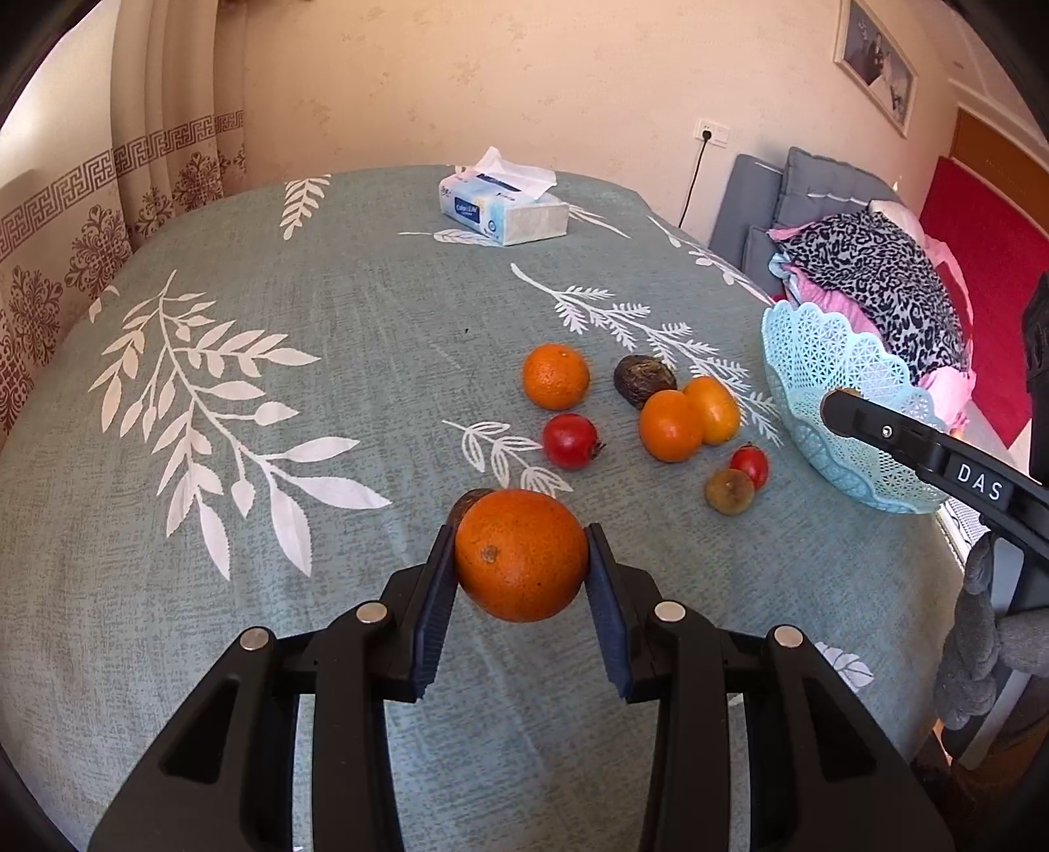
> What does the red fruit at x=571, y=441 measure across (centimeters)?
Approx. 2.9 cm
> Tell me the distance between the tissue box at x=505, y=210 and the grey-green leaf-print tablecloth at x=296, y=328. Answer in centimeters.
Approx. 22.0 cm
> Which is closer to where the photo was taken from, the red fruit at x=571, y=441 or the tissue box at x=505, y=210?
The red fruit
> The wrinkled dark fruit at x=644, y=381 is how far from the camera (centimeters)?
Approx. 24.0 cm
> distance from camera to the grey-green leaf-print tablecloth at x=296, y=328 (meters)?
Approx. 0.255 m
